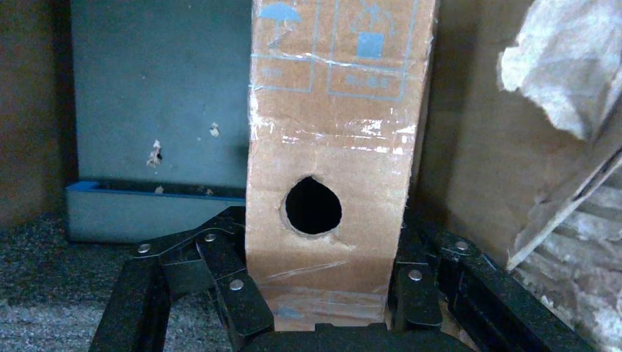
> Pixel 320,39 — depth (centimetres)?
Roughly 8.3 cm from the viewpoint.
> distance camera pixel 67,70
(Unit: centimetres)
Maybe 22.6 cm.
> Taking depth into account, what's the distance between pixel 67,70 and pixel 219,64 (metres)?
Looks like 0.107 m.
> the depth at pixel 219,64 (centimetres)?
Roughly 23.3 cm.
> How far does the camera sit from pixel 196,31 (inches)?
Looks like 8.9 in.
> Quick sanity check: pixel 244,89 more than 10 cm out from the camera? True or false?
true
